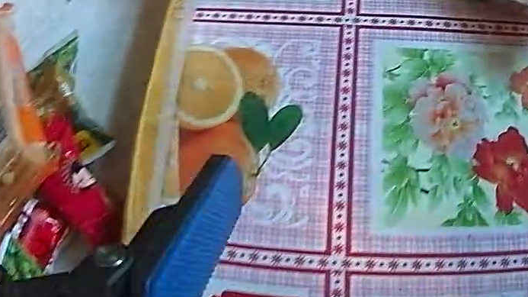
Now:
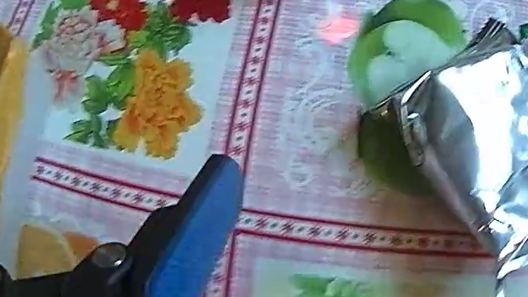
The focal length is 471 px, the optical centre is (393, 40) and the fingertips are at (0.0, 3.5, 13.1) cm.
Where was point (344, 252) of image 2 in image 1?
[432, 33]
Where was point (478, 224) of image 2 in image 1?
out of view
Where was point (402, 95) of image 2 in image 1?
out of view
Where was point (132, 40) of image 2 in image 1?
out of view
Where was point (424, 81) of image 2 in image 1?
out of view
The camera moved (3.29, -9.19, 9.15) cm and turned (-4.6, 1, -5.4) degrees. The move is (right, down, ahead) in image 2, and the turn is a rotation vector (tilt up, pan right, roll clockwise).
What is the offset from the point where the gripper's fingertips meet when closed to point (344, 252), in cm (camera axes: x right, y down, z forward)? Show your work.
Same point in image 1: (432, 33)
Lens distortion: large, but it has little effect on this depth
With the camera's turn undone = (432, 33) rotated by (4.6, -1, 5.4) degrees = (426, -2)
Shift in y = -2 - 252 = -254 px
Pixels from centre = -2 - 40 = -42 px
Depth = (focal length · move down - pixels from centre · move ahead) / shift = (471 · (-9.19) - (-42) · 9.15) / (-254) = (-4328.49 - (-384.3)) / (-254) = -3944.19 / (-254) = 15.5 cm
Right of the camera ≈ -1.8 cm
Down from the camera ≈ 7.6 cm
Offset = (right, down, depth) - fingertips = (-1.8, 7.6, 15.5) - (0.0, 3.5, 13.1) = (-1.8, 4.1, 2.4) cm
Between the fingers? no
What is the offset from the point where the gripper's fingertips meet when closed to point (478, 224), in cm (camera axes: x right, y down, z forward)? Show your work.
Same point in image 1: out of view, so can't triangulate
Estimated depth ≈ 13.6 cm
Right of the camera ≈ 2.7 cm
Down from the camera ≈ 5.7 cm
Offset = (right, down, depth) - fingertips = (2.7, 5.7, 13.6) - (0.0, 3.5, 13.1) = (2.7, 2.2, 0.5) cm
Between the fingers? no
